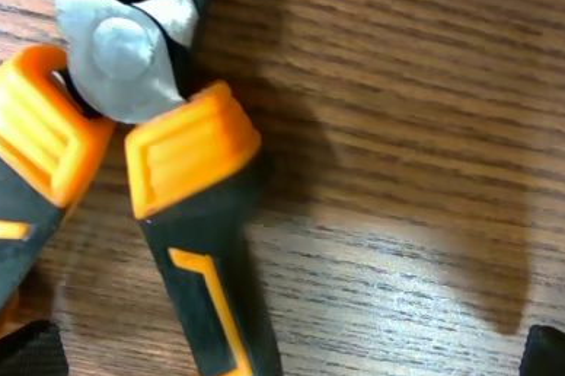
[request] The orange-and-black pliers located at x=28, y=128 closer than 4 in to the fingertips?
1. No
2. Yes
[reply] 2.
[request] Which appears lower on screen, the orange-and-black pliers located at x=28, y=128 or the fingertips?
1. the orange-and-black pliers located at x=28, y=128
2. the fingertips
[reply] 2.
